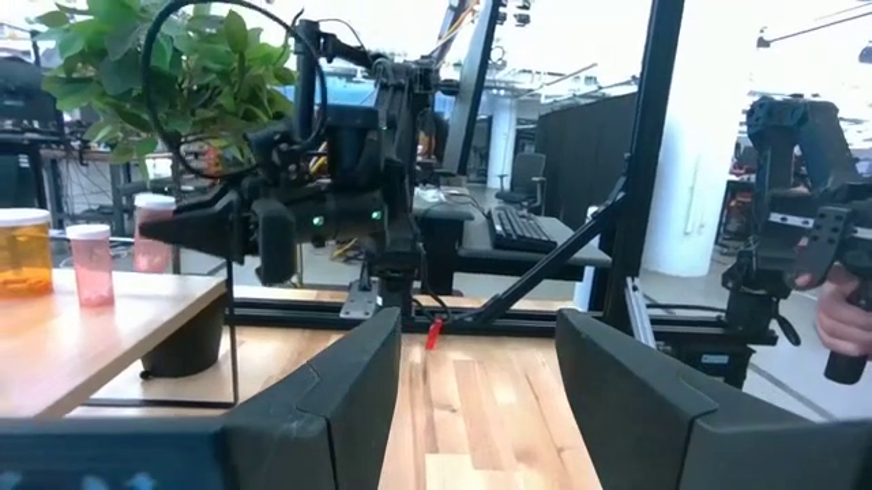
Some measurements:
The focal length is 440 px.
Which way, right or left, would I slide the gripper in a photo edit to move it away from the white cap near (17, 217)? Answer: Right.
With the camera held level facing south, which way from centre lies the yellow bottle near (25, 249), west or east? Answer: East.
